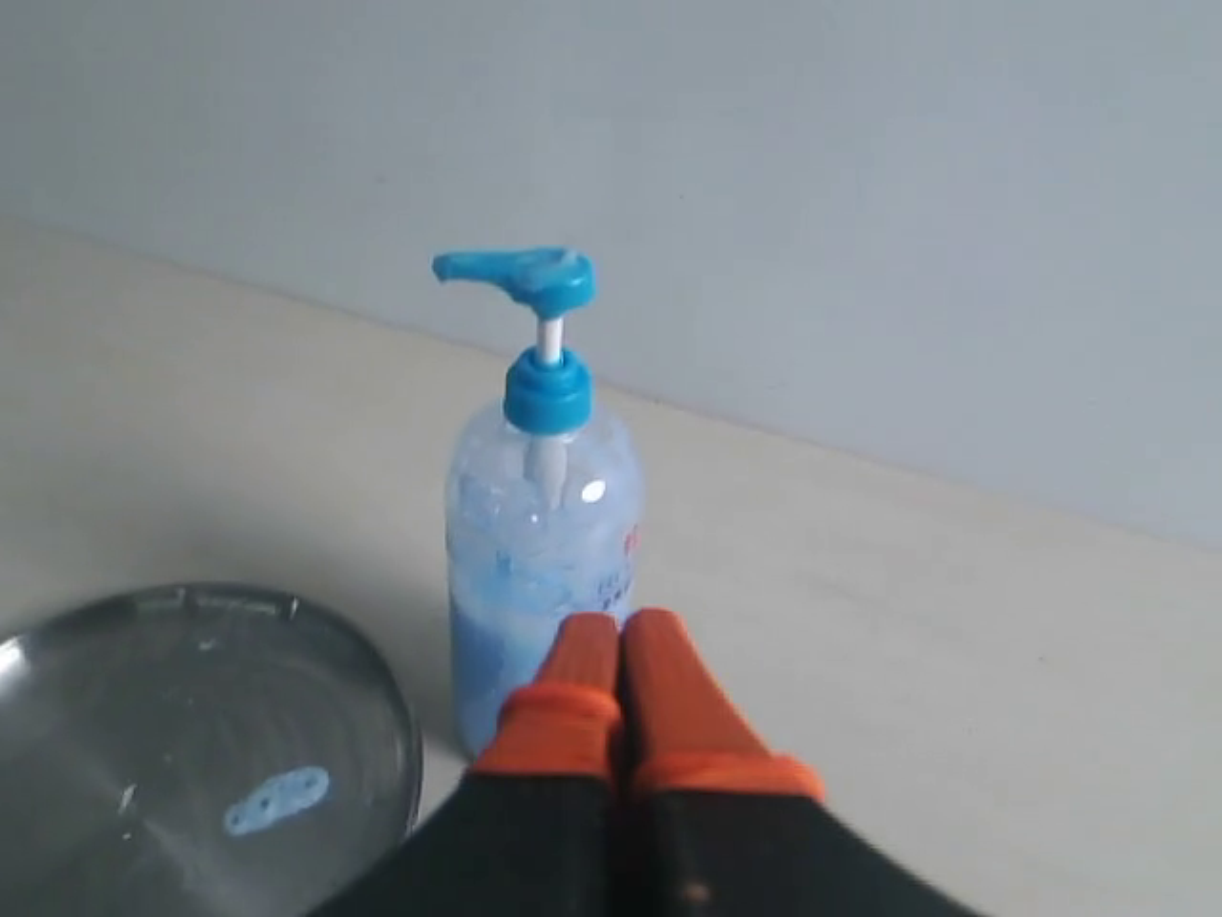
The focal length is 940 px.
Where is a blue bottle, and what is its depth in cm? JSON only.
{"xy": [545, 495], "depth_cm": 37.7}
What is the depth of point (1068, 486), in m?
0.655
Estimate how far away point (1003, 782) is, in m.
0.493
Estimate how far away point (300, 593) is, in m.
0.567
